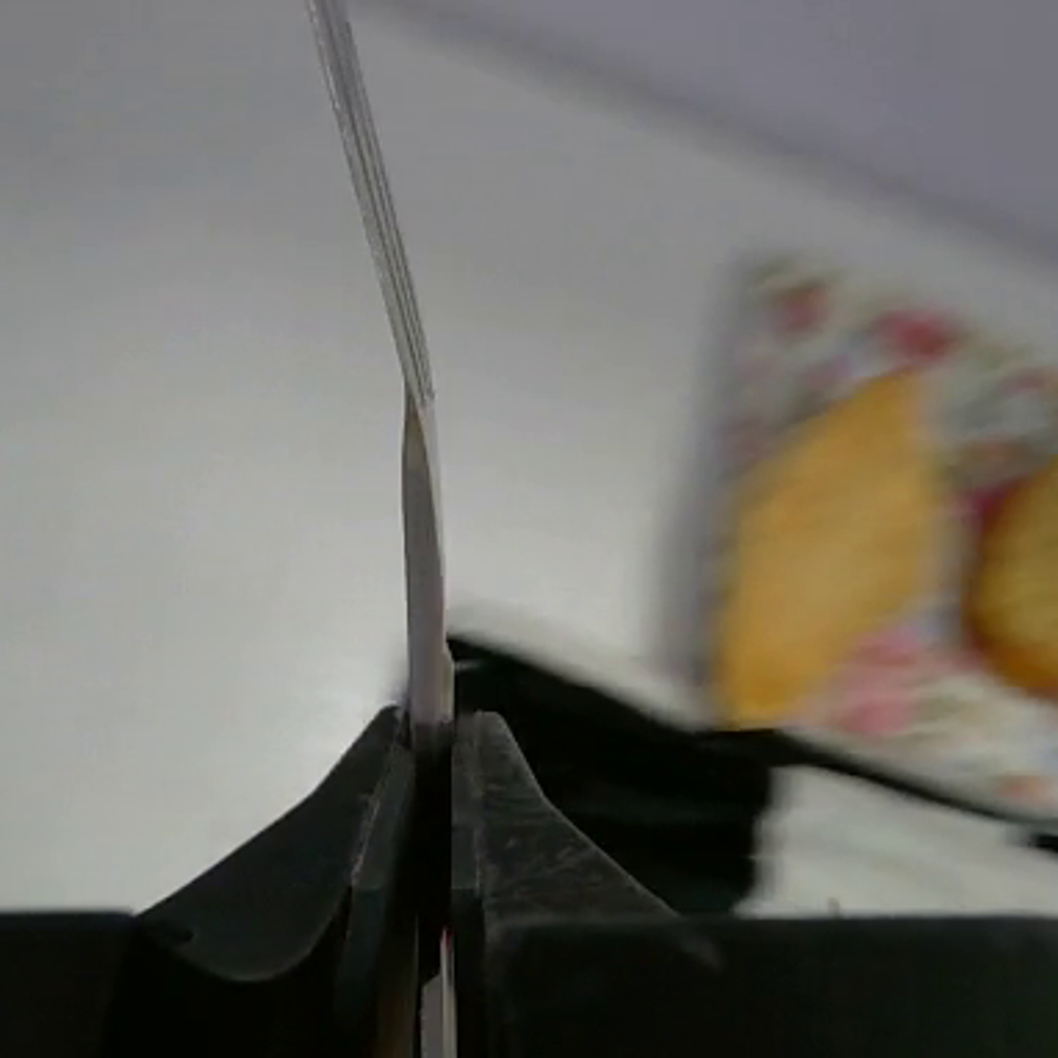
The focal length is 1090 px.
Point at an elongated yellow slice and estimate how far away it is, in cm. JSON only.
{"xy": [840, 516], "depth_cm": 39.9}
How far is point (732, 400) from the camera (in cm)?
46.2
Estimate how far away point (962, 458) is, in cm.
48.7
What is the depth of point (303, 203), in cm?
43.0
